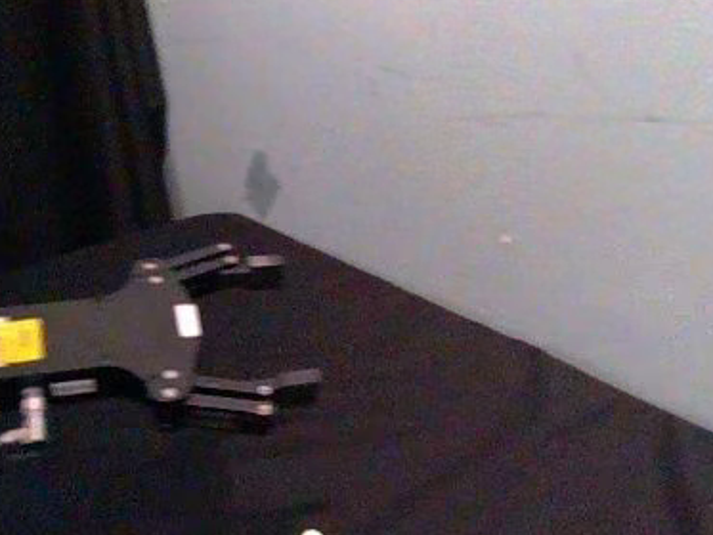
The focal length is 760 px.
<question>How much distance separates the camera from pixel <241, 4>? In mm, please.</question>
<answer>735 mm</answer>
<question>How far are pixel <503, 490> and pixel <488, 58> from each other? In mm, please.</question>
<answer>285 mm</answer>
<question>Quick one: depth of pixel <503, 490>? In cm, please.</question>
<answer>42.1 cm</answer>
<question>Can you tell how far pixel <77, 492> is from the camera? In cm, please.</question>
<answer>42.8 cm</answer>
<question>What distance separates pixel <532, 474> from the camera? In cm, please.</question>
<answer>43.2 cm</answer>
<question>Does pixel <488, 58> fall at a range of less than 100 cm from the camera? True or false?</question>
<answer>True</answer>
